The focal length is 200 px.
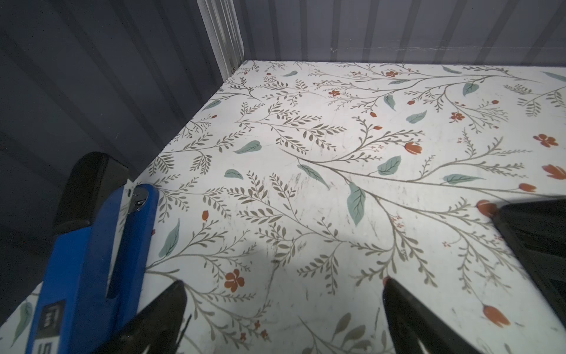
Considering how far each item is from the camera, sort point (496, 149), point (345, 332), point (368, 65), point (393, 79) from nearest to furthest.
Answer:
point (345, 332) < point (496, 149) < point (393, 79) < point (368, 65)

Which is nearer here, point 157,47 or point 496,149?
point 496,149

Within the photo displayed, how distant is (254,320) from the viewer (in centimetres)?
12.9

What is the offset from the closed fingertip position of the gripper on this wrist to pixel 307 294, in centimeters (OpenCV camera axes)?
(1.7, 2.4, 3.9)

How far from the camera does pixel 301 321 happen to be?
126mm

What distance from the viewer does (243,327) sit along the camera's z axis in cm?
12.8

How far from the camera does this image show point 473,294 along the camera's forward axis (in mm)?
123

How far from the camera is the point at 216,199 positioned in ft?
0.63

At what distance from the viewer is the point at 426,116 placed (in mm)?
227

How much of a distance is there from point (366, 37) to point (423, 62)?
10.4 centimetres

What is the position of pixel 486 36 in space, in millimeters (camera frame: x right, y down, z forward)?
(296, -191, 287)

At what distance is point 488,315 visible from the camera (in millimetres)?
116

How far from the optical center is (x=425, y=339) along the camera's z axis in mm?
67

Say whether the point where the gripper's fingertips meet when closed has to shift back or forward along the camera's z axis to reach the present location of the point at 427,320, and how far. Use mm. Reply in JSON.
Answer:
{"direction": "back", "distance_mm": 27}

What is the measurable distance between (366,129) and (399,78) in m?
0.12

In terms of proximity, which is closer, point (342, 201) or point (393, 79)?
point (342, 201)

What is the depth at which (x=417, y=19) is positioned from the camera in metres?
0.30

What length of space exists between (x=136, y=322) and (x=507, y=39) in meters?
0.49

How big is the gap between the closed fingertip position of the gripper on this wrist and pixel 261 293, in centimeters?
5.2

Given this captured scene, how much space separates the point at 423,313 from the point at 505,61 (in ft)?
1.38

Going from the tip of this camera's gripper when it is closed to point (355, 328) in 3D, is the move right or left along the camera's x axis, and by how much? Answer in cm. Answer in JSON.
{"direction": "right", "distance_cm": 4.4}

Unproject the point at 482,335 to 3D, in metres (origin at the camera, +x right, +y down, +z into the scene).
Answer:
(0.113, 0.084, 0.111)

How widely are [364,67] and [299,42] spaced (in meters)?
0.14

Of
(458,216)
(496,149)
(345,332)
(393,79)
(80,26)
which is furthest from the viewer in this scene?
(393,79)

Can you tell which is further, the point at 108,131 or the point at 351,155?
the point at 108,131

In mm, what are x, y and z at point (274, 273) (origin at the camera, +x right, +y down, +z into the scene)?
(-6, 66, 145)

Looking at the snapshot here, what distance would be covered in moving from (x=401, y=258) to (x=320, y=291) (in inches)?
2.42
